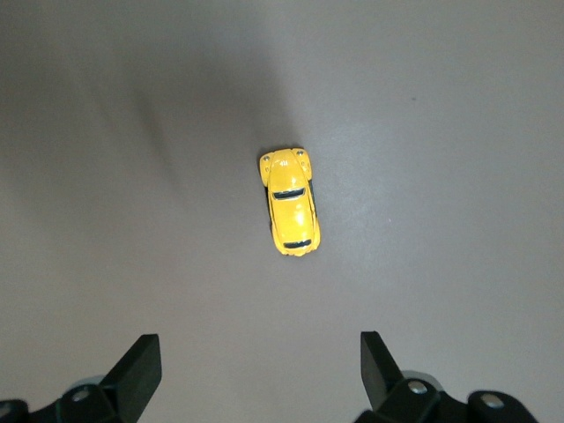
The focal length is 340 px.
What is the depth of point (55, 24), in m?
0.290
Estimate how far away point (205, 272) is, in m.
0.351
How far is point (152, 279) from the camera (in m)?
0.354
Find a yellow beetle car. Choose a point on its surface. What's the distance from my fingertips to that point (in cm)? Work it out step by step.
Where the fingertips would meet: pixel (261, 337), depth ~ 16.4 cm
Yellow beetle car: pixel (285, 167), depth ~ 29.5 cm
Forward = object depth - fingertip depth = 29.5 - 16.4 = 13.1 cm
Right of the fingertips ~ 1.2 cm
Down from the fingertips ~ -9.9 cm
Total distance = sqrt(forward**2 + right**2 + down**2) = sqrt(13.1**2 + 1.2**2 + (-9.9)**2) = 16.5 cm
